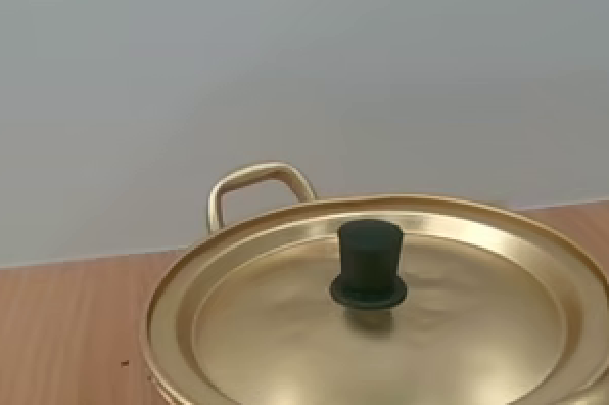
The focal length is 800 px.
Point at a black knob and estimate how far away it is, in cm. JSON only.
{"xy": [366, 285], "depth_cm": 27.6}
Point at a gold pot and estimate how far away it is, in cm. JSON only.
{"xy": [397, 352], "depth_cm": 25.8}
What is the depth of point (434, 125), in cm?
47.1
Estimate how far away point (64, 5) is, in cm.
41.5
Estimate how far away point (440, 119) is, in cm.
46.9
